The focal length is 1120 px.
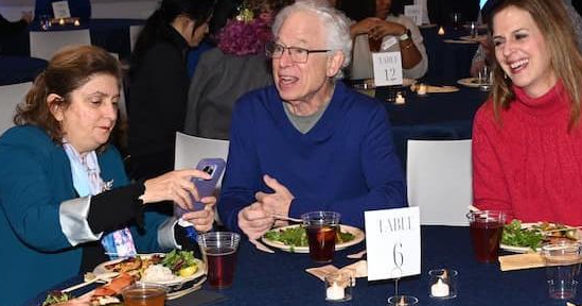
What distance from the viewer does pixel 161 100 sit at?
201 inches

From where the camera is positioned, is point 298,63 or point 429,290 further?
point 298,63

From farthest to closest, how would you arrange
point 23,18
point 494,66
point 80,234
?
point 23,18
point 494,66
point 80,234

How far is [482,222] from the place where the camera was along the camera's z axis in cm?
261

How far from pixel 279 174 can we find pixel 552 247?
1.26 m

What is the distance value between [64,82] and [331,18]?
85 centimetres

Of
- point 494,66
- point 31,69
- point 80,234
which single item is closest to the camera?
point 80,234

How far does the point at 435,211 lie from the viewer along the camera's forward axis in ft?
13.1

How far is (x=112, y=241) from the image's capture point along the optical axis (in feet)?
10.7

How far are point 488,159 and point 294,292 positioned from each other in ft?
4.00

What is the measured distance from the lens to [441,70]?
7758 mm

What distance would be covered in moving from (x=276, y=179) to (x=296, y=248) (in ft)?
2.55

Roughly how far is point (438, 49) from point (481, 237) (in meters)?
5.27

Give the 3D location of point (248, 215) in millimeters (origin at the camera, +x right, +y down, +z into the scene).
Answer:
(-113, 166, 2990)

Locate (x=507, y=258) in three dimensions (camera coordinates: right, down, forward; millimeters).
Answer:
(524, 255, 2676)

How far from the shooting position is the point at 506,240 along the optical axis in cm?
279

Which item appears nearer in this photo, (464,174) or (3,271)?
(3,271)

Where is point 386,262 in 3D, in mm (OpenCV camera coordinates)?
(210, 242, 2448)

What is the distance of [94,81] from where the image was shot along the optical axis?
3172 millimetres

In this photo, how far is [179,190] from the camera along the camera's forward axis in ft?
9.41

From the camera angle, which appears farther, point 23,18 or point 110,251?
point 23,18

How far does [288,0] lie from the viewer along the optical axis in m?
5.39

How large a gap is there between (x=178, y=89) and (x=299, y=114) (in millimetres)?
1677
